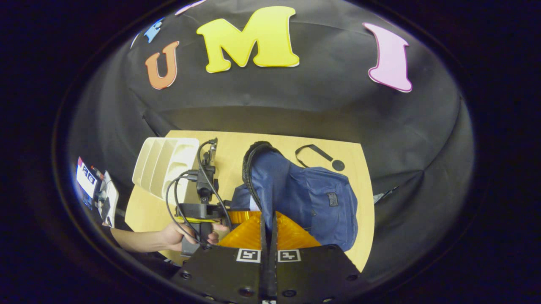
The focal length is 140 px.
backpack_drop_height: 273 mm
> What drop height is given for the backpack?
273 mm
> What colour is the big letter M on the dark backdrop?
Yellow
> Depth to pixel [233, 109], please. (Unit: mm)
About 551 mm.
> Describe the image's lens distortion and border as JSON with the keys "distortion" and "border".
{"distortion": "strong fisheye", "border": "dark"}
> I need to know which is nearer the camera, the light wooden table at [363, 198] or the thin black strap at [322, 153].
I'd say the light wooden table.
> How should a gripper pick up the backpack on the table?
Grip a firm fold or strap of the fabric and lift slowly, since the bag is soft and may sag.
